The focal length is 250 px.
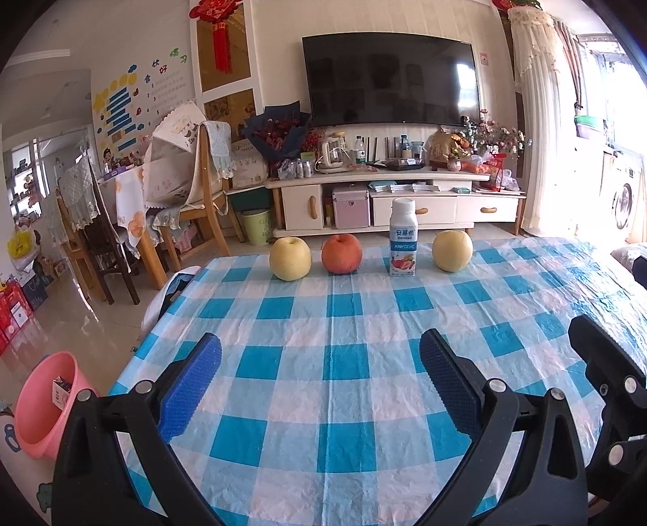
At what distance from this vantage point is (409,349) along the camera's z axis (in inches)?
11.38

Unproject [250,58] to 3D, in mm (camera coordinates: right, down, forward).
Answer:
(-494, -1470, 1268)

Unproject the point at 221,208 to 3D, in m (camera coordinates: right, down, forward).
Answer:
(-0.660, -0.372, 1.557)

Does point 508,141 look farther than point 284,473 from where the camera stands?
Yes

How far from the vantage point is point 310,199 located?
1478 mm

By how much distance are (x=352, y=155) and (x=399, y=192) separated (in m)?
0.409

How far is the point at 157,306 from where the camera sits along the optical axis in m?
0.413

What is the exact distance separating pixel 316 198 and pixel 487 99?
5.041ft

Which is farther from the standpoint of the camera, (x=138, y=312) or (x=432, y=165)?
(x=432, y=165)

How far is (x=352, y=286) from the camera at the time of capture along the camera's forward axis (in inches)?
16.79

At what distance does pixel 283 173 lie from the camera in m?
1.386

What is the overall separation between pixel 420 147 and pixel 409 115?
0.243m

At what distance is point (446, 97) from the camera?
1264mm

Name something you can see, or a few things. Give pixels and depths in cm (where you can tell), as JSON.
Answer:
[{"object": "tabletop", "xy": [348, 364], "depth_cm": 28.3}, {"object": "pink bin", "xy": [43, 405]}]

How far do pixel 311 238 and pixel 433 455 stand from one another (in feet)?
5.139

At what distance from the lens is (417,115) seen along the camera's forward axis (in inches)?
53.95

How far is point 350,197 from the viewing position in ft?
4.637

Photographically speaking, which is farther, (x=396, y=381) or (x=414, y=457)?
(x=396, y=381)
